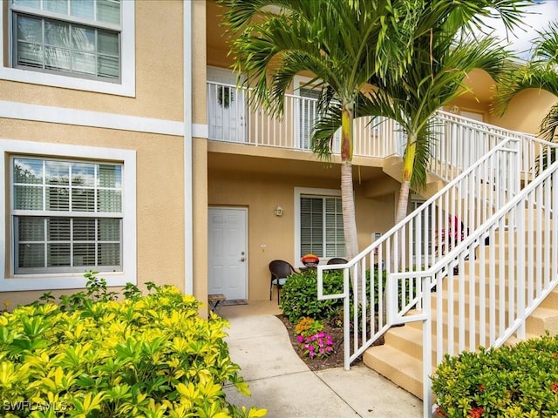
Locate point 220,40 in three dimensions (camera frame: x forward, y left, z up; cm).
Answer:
(709, 128, 368)

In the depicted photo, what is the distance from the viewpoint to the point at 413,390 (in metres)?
3.27

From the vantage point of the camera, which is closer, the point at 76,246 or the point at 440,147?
the point at 76,246

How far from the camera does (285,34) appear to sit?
396cm

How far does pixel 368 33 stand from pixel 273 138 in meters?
3.68

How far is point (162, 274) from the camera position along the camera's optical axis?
15.3 ft

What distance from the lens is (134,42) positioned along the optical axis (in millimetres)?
4586

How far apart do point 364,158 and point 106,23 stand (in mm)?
5162

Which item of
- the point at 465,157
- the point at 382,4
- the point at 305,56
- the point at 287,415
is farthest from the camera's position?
the point at 465,157

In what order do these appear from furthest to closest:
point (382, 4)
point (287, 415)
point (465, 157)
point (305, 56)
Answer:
point (465, 157) → point (305, 56) → point (382, 4) → point (287, 415)

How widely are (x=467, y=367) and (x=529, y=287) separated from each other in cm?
132

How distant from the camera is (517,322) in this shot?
3.09m

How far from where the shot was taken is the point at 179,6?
16.0 feet

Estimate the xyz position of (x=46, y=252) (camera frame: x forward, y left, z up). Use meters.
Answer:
(4.27, 3.06, -0.57)

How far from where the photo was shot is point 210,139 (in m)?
6.20

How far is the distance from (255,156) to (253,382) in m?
4.02

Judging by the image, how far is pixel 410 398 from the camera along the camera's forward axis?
3.22 m

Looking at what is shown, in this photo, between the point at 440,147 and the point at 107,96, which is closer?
the point at 107,96

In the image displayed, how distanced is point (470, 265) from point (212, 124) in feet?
17.6

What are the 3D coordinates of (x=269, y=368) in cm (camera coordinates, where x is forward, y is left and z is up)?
(396, 11, -195)

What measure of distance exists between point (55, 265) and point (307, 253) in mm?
5408

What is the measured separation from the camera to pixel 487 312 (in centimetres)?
355

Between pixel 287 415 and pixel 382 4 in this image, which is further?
pixel 382 4
